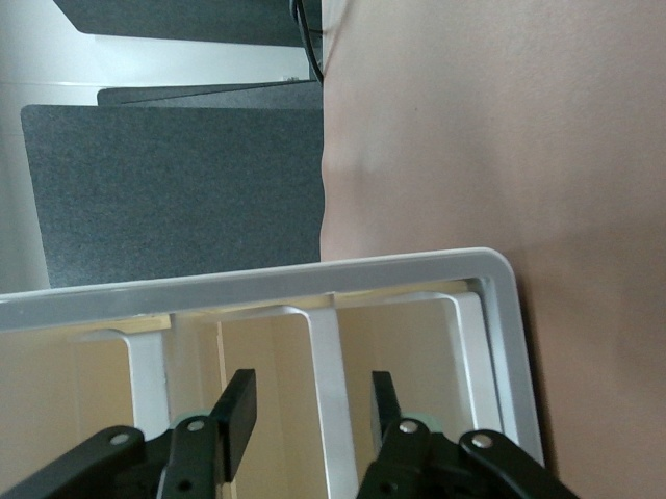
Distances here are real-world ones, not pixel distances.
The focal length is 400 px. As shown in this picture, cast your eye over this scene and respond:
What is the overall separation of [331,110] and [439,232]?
0.310 meters

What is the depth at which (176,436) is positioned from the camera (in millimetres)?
112

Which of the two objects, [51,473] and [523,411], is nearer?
[51,473]

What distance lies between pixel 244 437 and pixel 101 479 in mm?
55

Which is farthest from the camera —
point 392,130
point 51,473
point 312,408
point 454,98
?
point 392,130

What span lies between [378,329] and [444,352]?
33mm

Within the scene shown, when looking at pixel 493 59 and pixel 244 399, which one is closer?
pixel 244 399

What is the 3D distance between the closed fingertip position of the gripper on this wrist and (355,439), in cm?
2.4

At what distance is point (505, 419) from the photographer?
0.174 metres

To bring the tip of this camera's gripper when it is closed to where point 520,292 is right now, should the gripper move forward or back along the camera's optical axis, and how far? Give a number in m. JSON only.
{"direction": "forward", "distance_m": 0.019}

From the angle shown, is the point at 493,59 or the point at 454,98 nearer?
the point at 493,59

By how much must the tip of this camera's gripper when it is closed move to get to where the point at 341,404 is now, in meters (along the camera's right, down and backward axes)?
(0.013, -0.003, 0.006)

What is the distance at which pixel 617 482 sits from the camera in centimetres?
14.1

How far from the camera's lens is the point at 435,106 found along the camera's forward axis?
24.7 cm

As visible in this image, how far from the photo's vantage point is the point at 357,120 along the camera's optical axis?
1.316 feet

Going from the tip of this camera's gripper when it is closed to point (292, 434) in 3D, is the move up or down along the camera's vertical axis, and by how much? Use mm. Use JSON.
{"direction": "down", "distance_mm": 23}

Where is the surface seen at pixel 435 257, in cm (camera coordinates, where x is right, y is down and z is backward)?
(4.1, 0.1, -16.8)

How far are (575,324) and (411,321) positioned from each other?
0.070 meters

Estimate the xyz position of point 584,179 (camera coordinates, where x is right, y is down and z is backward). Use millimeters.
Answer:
(90, -27, -145)

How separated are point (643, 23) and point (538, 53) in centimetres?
4.4

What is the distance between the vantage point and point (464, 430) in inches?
7.24

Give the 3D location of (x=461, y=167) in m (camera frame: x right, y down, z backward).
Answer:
(0.070, -0.048, -0.224)

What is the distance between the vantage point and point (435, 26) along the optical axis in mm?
241

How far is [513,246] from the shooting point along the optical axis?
0.609 feet

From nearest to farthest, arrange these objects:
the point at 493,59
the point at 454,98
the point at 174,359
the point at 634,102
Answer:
the point at 634,102 < the point at 174,359 < the point at 493,59 < the point at 454,98

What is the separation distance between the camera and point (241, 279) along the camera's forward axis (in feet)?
0.478

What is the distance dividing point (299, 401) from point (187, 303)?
0.236ft
